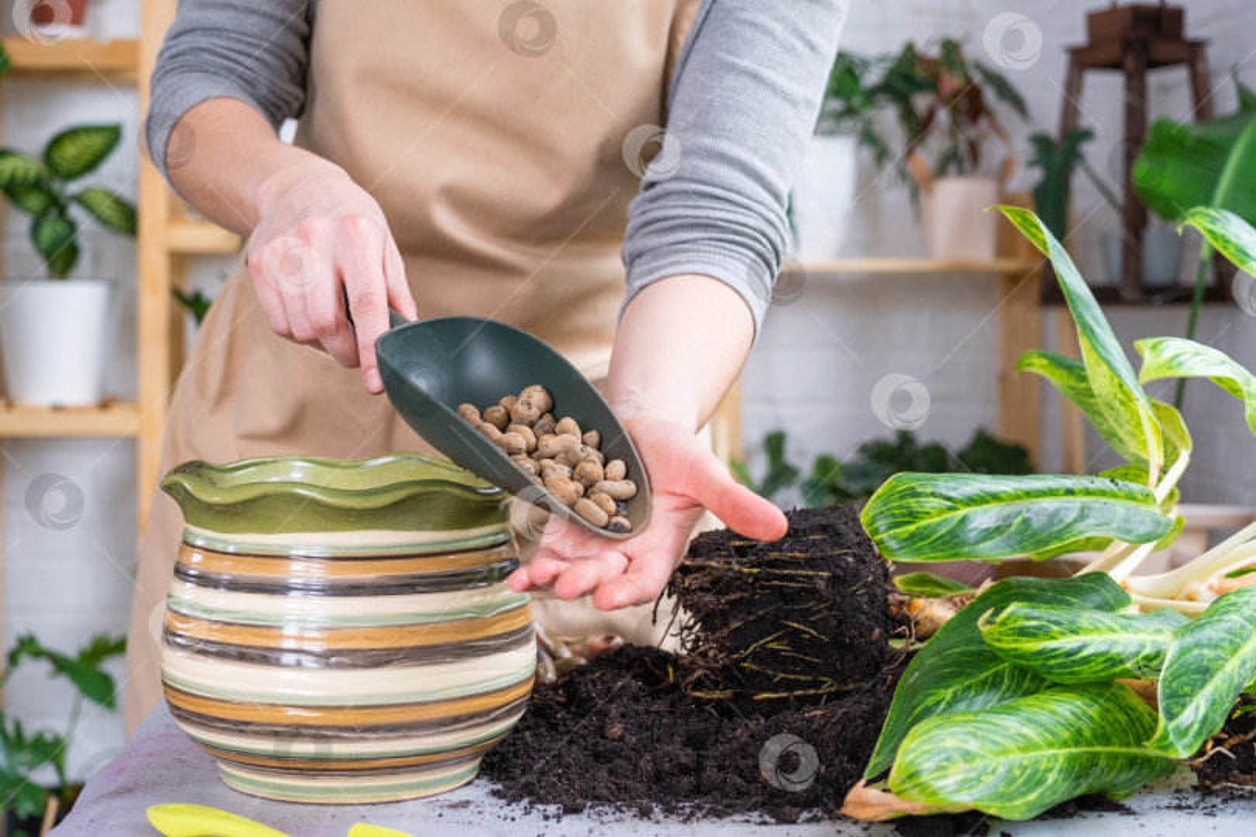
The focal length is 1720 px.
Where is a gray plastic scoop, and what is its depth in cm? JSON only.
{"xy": [483, 380], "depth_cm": 103.5}
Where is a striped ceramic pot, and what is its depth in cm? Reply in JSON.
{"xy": [345, 626], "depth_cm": 82.0}
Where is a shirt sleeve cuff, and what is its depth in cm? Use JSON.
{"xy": [707, 265], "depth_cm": 117.4}
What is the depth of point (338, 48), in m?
1.256
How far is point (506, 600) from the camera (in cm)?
86.6
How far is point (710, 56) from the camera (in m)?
1.233
